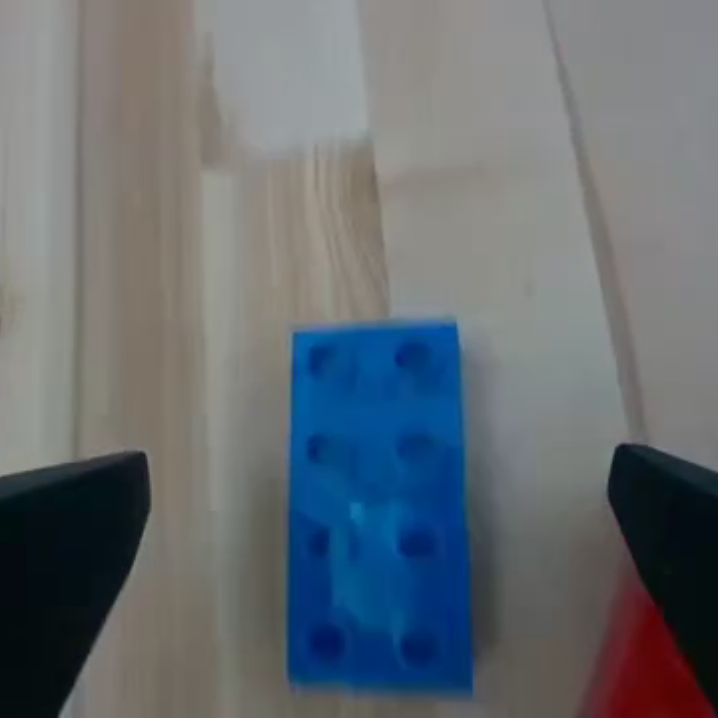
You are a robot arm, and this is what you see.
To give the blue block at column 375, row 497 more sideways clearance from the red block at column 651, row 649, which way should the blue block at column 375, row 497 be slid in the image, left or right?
Left.
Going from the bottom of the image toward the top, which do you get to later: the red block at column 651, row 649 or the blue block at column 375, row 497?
The blue block.
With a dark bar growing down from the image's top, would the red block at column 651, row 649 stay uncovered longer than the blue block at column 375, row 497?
Yes.
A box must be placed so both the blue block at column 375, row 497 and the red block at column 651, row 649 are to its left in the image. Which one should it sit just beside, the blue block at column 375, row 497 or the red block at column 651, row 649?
The red block.
